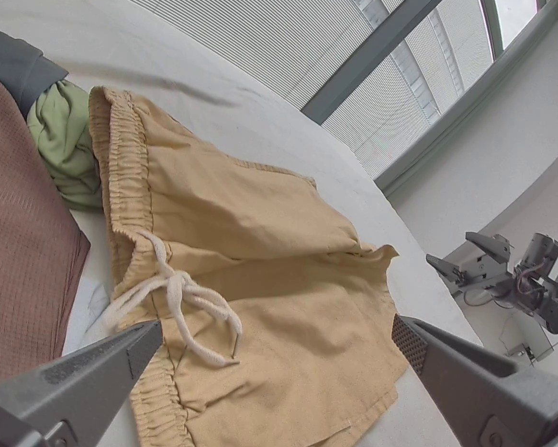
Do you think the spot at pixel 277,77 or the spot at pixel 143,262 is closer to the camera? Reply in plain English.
That would be the spot at pixel 143,262.
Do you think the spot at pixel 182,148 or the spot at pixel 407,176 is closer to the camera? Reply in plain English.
That would be the spot at pixel 182,148.
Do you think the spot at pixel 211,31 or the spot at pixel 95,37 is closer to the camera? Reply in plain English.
That would be the spot at pixel 95,37.
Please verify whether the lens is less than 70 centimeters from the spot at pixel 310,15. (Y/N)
N
